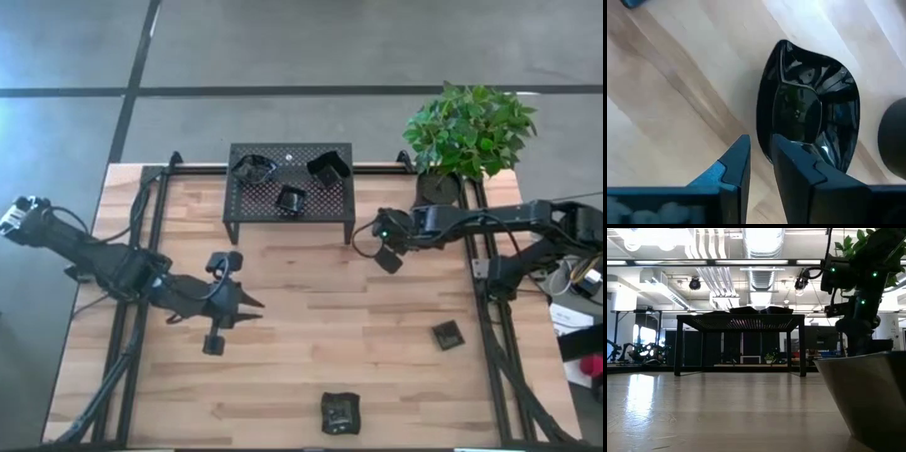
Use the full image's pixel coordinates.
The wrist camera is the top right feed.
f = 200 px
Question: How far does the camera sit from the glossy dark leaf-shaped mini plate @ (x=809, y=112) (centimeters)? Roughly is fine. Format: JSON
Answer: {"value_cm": 15}

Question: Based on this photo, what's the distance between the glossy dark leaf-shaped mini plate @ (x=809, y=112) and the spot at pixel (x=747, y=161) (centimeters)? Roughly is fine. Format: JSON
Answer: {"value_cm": 8}

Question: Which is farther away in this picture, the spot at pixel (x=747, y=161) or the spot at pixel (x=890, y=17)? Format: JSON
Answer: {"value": "spot at pixel (x=890, y=17)"}

